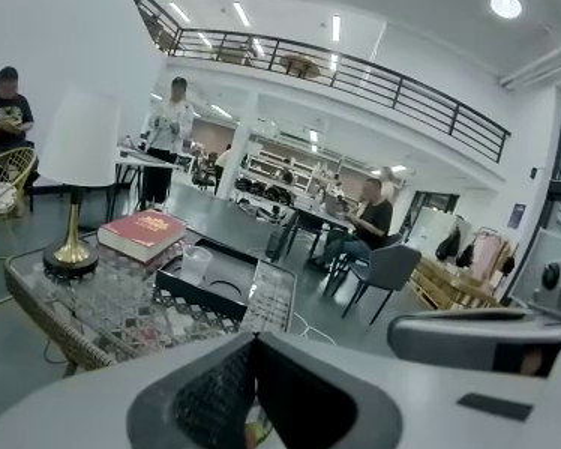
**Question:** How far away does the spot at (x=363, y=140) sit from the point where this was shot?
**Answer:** 476.9 cm

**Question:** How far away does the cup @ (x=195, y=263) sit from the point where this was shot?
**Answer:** 47.0 cm

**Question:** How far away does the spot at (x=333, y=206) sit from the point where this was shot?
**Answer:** 240.4 cm

